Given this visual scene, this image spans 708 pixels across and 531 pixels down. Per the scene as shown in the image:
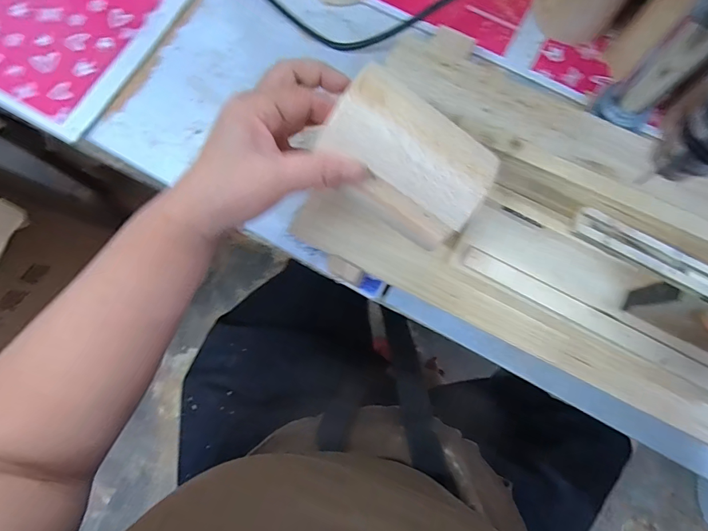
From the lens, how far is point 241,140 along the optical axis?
0.225m

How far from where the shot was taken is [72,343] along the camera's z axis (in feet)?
0.747

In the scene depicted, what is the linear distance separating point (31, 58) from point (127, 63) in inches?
3.58

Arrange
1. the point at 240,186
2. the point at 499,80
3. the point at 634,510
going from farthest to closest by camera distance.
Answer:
the point at 634,510, the point at 499,80, the point at 240,186

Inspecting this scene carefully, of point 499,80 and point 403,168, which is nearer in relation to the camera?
point 403,168

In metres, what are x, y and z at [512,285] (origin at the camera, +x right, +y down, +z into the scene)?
(0.125, 0.016, 0.305)

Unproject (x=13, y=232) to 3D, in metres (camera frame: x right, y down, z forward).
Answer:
(-0.487, -0.047, 0.609)

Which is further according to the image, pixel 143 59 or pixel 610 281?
pixel 143 59

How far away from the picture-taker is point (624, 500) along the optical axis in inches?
34.91

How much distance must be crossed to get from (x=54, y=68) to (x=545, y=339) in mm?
513

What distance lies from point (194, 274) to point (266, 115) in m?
0.105

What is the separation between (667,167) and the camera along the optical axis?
0.625ft

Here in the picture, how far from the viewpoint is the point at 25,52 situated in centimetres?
40.9

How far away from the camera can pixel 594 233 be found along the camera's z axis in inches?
8.84

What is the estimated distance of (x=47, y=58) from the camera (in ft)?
1.340

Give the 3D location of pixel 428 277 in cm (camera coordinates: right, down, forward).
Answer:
(6.1, 0.9, 31.4)

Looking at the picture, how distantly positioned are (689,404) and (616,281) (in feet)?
0.332

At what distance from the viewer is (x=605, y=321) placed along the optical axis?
28.4 cm

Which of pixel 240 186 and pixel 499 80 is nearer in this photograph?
pixel 240 186

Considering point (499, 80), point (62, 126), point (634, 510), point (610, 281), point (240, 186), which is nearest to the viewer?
point (240, 186)

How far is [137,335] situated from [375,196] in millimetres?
166

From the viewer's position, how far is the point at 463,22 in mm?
389

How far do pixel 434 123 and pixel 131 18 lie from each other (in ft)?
1.197
